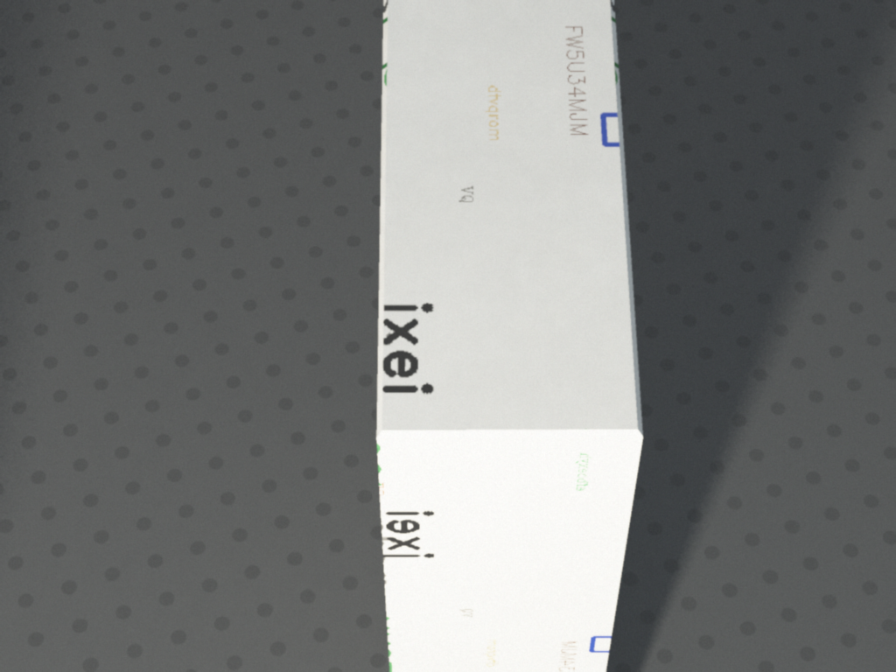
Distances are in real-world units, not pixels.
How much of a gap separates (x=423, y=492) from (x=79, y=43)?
0.289 m

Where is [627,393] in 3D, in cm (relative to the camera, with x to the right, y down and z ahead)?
(2.8, 0.9, 32.0)

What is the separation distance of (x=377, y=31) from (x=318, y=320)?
0.326 feet

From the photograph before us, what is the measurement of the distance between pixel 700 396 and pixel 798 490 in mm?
35

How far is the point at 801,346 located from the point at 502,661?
170 mm

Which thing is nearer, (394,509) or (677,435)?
(394,509)

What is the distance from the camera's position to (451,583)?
35.9 cm

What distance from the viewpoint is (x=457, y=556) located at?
0.350m

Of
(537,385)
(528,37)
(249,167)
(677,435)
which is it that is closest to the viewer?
(537,385)

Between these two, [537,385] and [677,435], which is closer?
[537,385]

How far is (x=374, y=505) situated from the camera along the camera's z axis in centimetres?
50.0

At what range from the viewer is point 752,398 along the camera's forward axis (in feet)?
1.695

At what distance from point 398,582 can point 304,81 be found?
0.244 meters

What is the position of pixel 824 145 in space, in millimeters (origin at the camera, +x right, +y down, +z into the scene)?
(103, -52, 561)

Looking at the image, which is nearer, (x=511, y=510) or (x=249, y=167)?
(x=511, y=510)

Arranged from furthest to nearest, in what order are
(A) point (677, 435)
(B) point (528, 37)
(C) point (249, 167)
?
(C) point (249, 167), (A) point (677, 435), (B) point (528, 37)

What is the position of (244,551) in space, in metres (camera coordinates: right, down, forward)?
(-0.049, 0.052, 0.493)

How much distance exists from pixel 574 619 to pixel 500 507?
45mm

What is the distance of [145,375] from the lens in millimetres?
520

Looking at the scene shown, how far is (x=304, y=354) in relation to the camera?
1.718 ft

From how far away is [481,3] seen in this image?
0.365m

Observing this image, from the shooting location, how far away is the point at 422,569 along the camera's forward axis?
35.5 cm

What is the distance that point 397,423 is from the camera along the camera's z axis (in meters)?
0.317
